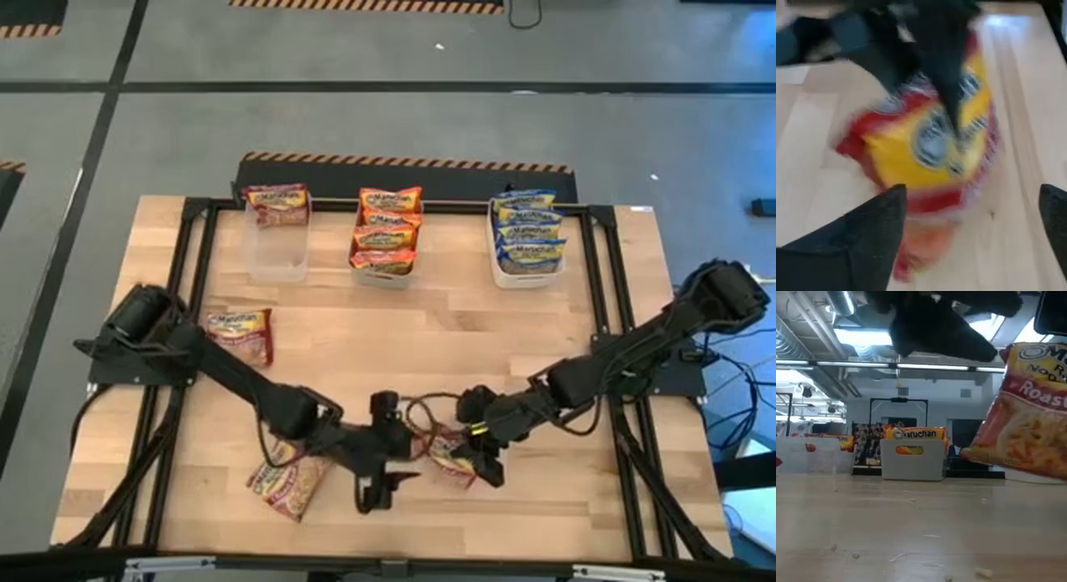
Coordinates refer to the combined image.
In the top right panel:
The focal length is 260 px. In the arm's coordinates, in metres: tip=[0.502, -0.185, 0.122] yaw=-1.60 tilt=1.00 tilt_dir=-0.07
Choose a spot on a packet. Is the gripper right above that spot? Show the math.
Packet: at (928, 138)
Where the gripper would land: (951, 264)
Offset right in the picture ≈ -0.019 m
Offset up in the picture ≈ 0.044 m
Picture right, in the arm's axes = (cos(yaw), sin(yaw)) = (cos(-1.60), sin(-1.60)) = (-0.029, -1.000)
Picture up, in the arm's axes = (-sin(yaw), cos(yaw)) = (1.000, -0.029)
Move = offset right * picture right + offset up * picture up = -0.019 * (-0.029, -1.000) + 0.044 * (1.000, -0.029) = (0.045, 0.018) m
New position = tip + move = (0.502, -0.185) + (0.045, 0.018) = (0.547, -0.167) m
Length of the move = sqrt(0.045^2 + 0.018^2) = 0.048 m
Lined up (within 0.02 m)? 0.048 >= 0.02, so no
